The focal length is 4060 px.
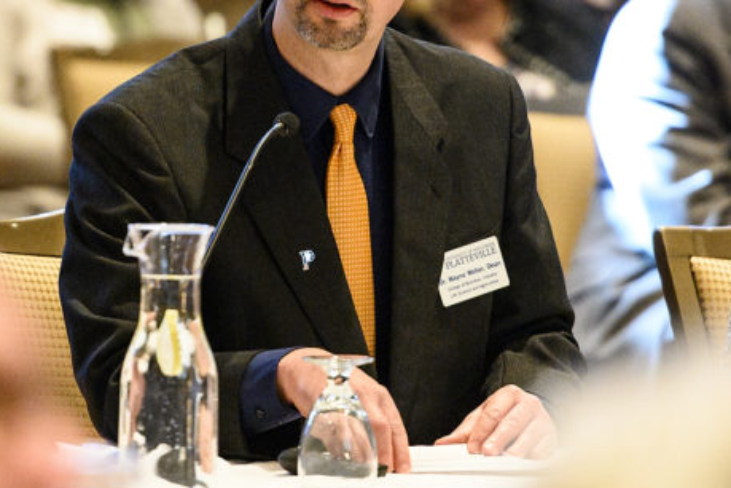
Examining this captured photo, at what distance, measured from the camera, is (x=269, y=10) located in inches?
235

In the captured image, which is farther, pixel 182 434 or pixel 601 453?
pixel 182 434

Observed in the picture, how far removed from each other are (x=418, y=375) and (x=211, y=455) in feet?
3.58

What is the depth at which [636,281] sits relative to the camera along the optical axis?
26.9ft

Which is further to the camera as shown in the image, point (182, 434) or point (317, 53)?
point (317, 53)

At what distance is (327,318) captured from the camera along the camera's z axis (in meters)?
5.52

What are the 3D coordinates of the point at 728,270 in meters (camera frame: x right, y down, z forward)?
(0.56, 0.04, 6.28)

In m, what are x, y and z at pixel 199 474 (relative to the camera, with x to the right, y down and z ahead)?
(-0.19, 0.26, 4.56)

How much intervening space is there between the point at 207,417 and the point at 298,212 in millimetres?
1077

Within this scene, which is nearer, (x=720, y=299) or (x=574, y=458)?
(x=574, y=458)

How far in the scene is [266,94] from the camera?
225 inches

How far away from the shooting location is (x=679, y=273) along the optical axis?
247 inches

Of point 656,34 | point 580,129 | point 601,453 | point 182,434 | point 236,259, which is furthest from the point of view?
point 656,34

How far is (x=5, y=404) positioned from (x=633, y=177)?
6.77 meters

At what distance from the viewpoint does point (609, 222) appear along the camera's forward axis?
8.53m

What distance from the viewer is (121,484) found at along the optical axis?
119 inches

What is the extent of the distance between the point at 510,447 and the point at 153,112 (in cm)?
77

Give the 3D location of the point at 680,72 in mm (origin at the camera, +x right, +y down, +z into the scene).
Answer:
(671, -364, 8665)

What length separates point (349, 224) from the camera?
5682 mm

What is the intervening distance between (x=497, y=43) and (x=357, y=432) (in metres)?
5.21

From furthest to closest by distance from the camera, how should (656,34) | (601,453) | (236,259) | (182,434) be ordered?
(656,34)
(236,259)
(182,434)
(601,453)

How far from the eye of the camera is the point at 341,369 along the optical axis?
15.3 ft

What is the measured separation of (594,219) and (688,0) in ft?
1.89
